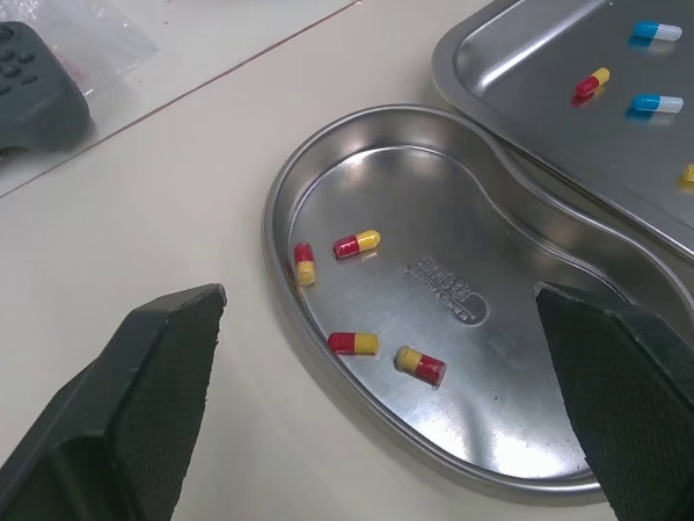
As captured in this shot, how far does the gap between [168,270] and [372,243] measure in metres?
0.09

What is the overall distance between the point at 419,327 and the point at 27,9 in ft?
0.99

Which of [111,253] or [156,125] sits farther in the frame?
[156,125]

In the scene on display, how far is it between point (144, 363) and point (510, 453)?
0.13m

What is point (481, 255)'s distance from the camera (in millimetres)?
192

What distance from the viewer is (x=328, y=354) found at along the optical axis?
0.15 m

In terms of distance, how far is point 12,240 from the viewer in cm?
22.2

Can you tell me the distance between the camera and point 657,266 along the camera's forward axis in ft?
0.52

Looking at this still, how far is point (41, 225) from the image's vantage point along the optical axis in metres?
0.23

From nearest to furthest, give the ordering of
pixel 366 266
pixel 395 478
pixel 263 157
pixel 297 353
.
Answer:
pixel 395 478 < pixel 297 353 < pixel 366 266 < pixel 263 157

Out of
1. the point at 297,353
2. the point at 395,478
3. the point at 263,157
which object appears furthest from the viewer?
the point at 263,157

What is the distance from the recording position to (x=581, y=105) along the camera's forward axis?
23.1 cm

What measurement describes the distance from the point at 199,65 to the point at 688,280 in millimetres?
276

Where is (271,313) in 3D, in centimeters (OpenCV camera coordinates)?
(-3.0, 2.2, 18.4)

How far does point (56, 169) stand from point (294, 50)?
0.15 meters

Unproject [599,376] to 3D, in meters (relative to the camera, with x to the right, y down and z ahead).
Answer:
(0.043, 0.020, 0.077)

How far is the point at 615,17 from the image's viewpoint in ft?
0.86

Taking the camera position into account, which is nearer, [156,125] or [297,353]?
[297,353]

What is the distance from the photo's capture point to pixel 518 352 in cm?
16.8

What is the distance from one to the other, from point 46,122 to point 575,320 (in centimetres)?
25.6

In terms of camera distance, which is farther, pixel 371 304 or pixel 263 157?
pixel 263 157

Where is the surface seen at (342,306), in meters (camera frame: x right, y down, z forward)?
(-0.002, 0.019, 0.186)

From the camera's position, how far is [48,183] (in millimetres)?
241
